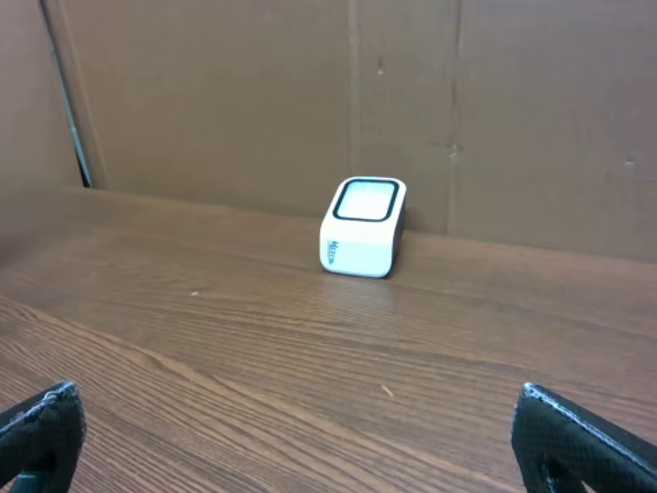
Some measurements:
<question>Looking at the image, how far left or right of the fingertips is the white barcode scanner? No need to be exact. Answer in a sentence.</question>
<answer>In the left-right direction, the white barcode scanner is displaced from the claw by 7 centimetres right.</answer>
